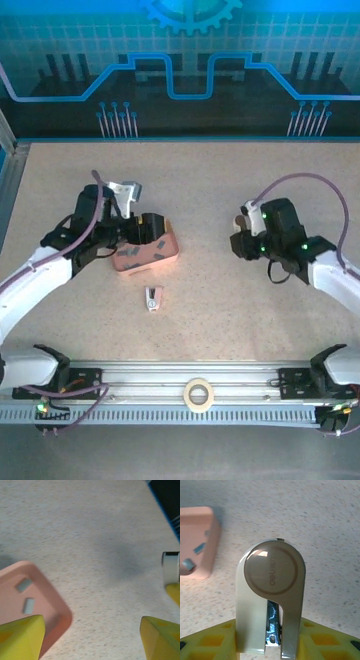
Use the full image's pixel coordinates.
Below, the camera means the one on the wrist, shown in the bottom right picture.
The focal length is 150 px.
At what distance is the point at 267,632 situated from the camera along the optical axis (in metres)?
0.073

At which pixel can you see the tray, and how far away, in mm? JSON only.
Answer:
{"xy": [213, 536], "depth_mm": 255}

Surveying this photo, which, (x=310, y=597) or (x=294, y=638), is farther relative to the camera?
(x=310, y=597)

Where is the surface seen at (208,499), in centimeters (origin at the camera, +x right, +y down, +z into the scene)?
(-13.7, -15.7, 32.2)

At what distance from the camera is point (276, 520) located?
0.892 ft

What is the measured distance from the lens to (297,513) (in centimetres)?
26.8

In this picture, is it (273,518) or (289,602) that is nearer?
(289,602)

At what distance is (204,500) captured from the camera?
1.063ft

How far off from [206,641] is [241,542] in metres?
0.220

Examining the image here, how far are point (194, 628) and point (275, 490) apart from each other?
29.5 cm

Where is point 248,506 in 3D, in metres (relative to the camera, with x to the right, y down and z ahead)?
(-0.044, -0.127, 0.295)

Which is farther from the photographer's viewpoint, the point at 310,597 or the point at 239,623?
the point at 310,597

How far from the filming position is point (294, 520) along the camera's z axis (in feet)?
0.868

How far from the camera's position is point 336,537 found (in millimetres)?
241

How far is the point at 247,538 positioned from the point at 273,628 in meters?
0.220

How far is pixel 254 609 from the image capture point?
2.71 inches

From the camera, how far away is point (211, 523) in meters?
0.242

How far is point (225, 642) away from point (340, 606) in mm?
187
